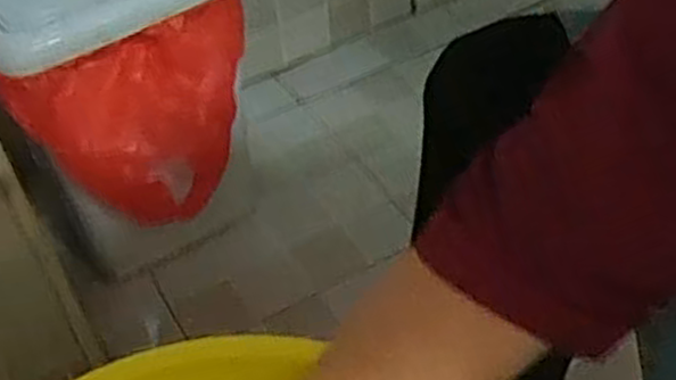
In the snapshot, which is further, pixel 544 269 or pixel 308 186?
pixel 308 186

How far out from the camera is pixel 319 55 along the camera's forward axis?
4.279 feet

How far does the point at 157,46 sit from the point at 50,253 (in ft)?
0.707

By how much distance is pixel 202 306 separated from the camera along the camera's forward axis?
3.268 ft

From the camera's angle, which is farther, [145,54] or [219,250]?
[219,250]

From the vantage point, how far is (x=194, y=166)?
89.0 cm

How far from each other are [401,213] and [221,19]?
15.16 inches

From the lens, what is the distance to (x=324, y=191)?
1.071 metres

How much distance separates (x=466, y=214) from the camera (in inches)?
14.48

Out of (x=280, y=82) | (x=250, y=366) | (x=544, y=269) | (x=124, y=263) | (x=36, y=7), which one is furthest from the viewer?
(x=280, y=82)

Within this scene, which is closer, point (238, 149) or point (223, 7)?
point (223, 7)

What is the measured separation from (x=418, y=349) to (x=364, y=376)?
2.9cm

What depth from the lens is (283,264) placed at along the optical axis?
1.040 m

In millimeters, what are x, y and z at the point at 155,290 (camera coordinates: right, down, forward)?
(-216, 119, 973)

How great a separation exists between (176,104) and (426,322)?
1.762ft

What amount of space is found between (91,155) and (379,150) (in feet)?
1.373

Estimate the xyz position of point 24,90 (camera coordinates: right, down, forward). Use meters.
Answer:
(-0.280, -0.089, 0.742)

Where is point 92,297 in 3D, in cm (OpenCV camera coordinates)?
(-28.1, 12.3, 93.9)

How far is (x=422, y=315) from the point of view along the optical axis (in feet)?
1.190

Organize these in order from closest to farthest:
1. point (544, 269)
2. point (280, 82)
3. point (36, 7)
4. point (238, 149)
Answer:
point (544, 269), point (36, 7), point (238, 149), point (280, 82)

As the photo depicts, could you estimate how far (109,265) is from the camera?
3.109ft

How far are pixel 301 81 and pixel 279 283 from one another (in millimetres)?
392

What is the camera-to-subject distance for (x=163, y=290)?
979 mm
